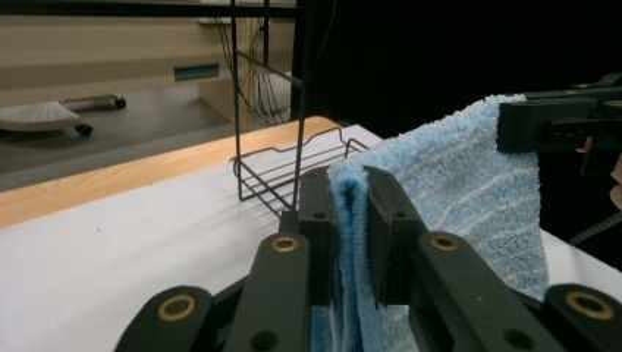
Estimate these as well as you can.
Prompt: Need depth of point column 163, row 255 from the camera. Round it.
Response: 13 inches

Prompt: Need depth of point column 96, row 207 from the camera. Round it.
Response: 14 inches

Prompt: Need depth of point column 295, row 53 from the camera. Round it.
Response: 57 inches

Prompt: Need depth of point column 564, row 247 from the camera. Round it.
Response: 16 inches

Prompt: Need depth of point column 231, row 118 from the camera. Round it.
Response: 73 inches

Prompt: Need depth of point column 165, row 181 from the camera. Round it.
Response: 17 inches

